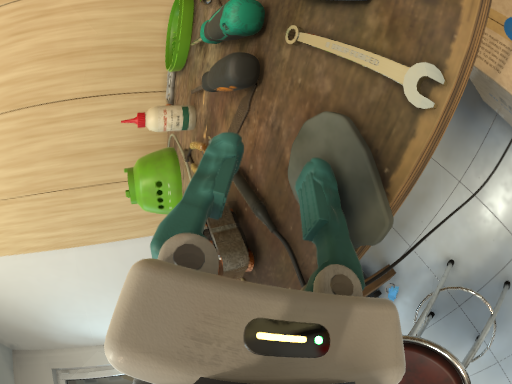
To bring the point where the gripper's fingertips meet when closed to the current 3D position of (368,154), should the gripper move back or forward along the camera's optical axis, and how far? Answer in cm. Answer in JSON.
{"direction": "back", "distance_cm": 2.4}

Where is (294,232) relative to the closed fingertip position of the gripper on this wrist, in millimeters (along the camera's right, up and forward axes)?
(20, -44, 43)

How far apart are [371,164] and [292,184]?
0.060m

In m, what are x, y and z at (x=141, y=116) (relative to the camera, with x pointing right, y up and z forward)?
(-0.176, 0.116, 0.320)

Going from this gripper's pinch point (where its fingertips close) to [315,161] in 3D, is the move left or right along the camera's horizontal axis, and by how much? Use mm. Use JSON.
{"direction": "right", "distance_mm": 21}

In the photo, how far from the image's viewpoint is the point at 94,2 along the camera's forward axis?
1.117ft

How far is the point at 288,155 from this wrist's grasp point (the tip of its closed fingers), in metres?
0.042

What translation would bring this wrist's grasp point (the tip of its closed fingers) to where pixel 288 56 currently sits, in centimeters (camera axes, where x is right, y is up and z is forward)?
(1.4, 7.8, 2.0)

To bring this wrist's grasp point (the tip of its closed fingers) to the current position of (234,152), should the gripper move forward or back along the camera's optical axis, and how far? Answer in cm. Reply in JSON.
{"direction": "back", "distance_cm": 1.8}

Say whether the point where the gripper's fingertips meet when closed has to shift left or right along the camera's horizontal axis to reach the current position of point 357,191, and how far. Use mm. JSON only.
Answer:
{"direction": "right", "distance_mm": 40}

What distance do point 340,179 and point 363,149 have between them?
2.1 cm

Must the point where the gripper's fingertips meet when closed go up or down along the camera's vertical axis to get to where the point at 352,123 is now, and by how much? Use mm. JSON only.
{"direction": "up", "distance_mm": 19}

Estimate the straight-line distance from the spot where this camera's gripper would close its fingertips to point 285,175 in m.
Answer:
0.047

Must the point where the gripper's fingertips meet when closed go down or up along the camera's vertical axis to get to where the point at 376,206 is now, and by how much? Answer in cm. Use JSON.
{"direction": "down", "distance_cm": 2.1}

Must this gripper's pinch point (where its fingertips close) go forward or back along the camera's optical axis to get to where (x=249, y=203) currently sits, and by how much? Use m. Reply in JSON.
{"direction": "forward", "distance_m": 0.075}

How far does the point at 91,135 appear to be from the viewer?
22.17 inches

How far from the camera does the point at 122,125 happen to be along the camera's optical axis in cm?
59.7

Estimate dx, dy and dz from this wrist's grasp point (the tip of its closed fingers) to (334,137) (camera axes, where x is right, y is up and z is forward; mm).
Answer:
(32, 13, -10)

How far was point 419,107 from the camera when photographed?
0.235ft

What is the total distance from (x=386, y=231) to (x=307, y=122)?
0.073 metres
